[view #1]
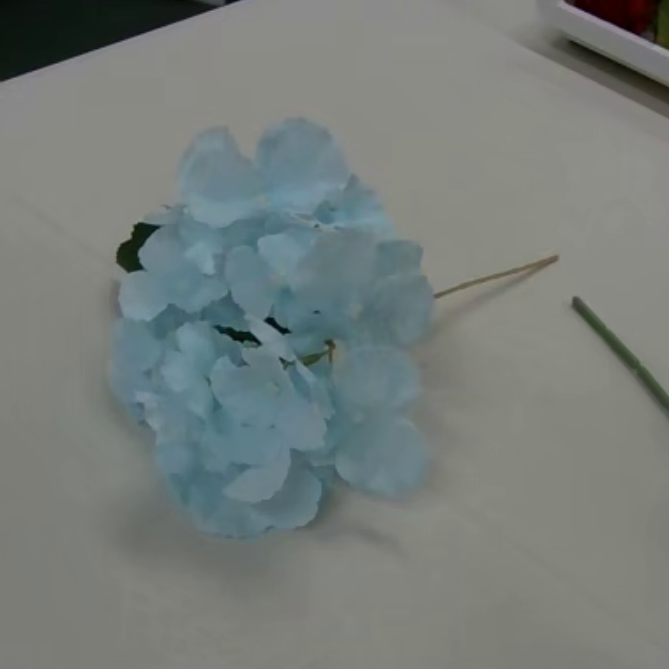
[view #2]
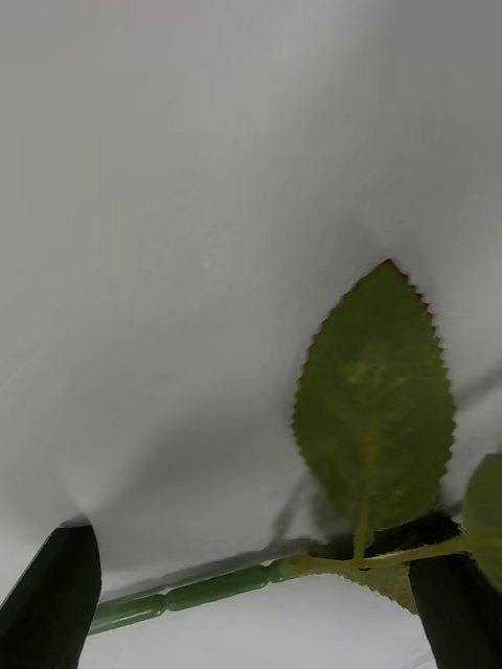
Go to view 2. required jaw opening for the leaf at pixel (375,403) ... 1.4 in
